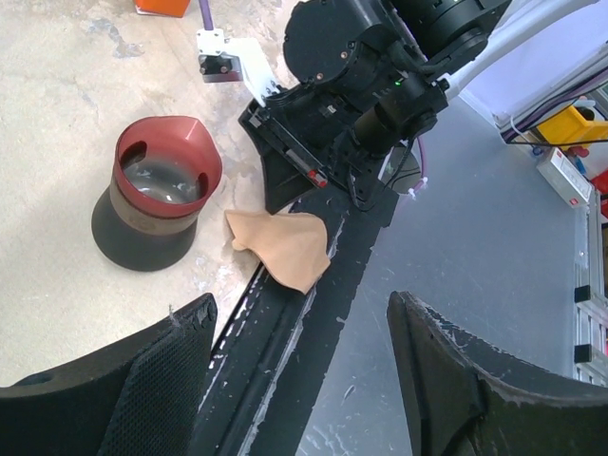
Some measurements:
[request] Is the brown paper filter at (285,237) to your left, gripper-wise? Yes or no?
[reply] yes
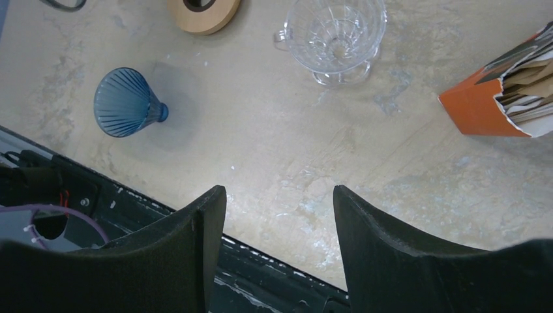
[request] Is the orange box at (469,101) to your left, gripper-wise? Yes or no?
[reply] no
